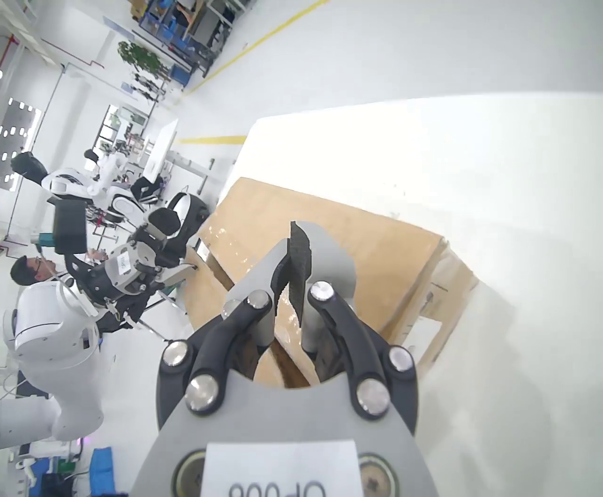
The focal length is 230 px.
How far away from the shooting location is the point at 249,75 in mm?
2722

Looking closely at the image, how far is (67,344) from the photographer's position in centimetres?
30.2

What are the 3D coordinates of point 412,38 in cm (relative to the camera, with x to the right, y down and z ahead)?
(66.9, -110.0, 110.9)

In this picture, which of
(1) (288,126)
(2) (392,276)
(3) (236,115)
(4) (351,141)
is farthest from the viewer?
(3) (236,115)

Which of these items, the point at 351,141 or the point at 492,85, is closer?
the point at 351,141

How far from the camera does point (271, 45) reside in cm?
248.1

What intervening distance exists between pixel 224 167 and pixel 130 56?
16.840 feet

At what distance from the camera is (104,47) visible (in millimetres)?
5089

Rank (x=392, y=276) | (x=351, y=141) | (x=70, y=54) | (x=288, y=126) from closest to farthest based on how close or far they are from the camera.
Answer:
(x=392, y=276) → (x=351, y=141) → (x=288, y=126) → (x=70, y=54)

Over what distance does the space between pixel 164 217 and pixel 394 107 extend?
42.9 centimetres

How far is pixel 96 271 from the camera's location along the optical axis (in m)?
0.314

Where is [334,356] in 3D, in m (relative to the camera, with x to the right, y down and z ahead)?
(0.016, 0.040, 0.078)

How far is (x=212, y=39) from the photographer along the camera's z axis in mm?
4248

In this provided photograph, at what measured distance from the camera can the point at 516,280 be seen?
20.9 centimetres

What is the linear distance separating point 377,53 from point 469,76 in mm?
639

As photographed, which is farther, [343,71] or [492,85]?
[343,71]

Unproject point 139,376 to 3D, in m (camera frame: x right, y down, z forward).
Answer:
(-1.812, 1.620, 2.684)

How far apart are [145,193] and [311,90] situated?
337.8cm

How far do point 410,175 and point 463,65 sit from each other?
1.057 metres

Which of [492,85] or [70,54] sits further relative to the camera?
[70,54]

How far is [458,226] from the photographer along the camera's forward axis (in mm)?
260

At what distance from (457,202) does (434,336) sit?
17.0 centimetres

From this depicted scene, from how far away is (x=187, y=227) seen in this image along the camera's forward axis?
2.212 meters
